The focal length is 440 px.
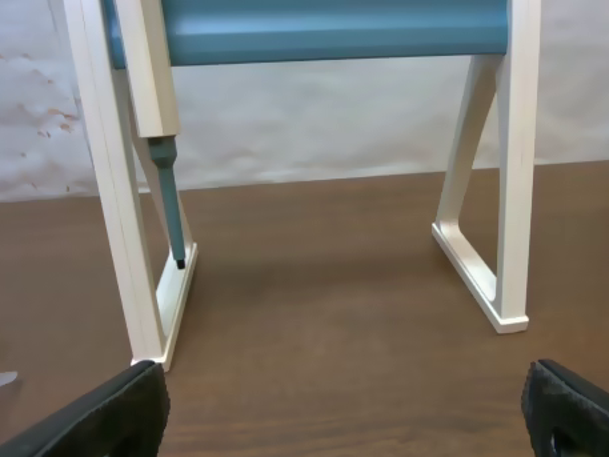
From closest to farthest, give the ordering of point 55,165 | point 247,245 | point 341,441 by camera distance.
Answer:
point 341,441
point 247,245
point 55,165

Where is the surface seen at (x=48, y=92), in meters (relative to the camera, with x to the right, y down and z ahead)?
(-0.310, -0.166, 0.562)

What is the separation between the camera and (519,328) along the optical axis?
0.336 metres

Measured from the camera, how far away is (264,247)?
47.9 cm

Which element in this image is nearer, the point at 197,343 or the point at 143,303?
the point at 143,303

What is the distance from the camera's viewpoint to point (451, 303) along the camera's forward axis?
37.7cm

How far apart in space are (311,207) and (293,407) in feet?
0.977

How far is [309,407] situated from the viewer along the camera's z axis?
0.296 meters

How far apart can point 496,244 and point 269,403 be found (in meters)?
0.293

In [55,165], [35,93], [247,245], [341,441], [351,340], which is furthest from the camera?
[55,165]

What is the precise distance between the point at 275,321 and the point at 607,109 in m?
0.591

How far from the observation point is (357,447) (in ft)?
0.876

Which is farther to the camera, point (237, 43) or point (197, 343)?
point (197, 343)

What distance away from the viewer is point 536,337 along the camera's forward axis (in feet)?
1.087

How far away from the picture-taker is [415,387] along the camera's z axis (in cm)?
30.2

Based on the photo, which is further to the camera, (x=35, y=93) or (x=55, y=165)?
(x=55, y=165)

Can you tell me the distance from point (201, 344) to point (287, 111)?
34.5cm

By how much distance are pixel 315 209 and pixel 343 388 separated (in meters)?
0.277

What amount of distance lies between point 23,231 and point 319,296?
37.8 centimetres

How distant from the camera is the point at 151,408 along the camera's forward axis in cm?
10.0

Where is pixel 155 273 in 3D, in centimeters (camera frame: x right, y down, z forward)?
(-14.7, 4.5, 45.0)

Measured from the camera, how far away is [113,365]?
0.343m

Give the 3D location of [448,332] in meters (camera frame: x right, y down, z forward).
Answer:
(0.118, 0.085, 0.346)
